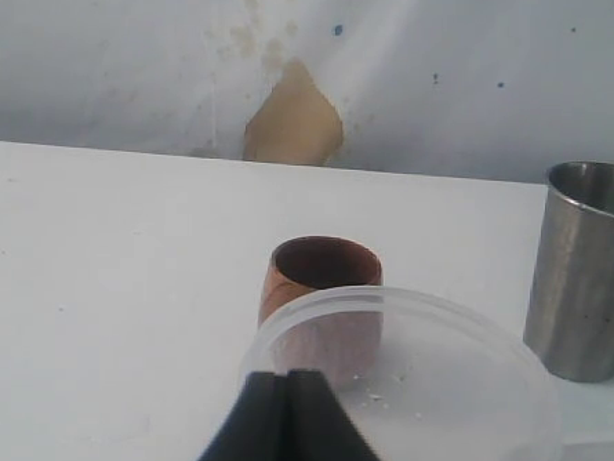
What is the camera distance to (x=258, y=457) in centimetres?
8.6

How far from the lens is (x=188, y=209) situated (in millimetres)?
642

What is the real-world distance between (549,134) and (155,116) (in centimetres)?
45.1

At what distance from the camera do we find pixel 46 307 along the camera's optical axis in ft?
1.567

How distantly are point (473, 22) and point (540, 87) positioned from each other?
0.105m

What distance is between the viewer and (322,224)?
0.632 meters

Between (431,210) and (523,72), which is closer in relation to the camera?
(431,210)

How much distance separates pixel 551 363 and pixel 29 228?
16.84 inches

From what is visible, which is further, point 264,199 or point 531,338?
point 264,199

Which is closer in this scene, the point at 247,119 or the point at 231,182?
the point at 231,182

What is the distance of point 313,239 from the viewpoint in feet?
1.420

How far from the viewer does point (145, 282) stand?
1.702 feet

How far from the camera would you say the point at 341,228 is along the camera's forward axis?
625 mm

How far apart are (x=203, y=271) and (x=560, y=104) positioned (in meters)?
0.462

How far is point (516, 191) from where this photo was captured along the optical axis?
74.2 cm

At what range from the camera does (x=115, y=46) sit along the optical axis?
753 millimetres

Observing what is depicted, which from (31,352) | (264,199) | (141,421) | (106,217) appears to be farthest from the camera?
(264,199)

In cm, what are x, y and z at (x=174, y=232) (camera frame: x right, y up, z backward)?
(-11.8, -0.2, -59.7)

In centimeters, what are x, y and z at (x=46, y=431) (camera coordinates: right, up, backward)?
(-14.5, -11.2, -37.4)

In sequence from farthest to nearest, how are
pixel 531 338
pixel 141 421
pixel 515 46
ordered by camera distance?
1. pixel 515 46
2. pixel 531 338
3. pixel 141 421

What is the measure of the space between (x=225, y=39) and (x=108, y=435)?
0.493 m

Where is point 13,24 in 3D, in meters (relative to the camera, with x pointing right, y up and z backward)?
(-0.326, 0.229, -0.743)

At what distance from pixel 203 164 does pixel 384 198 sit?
0.665 feet
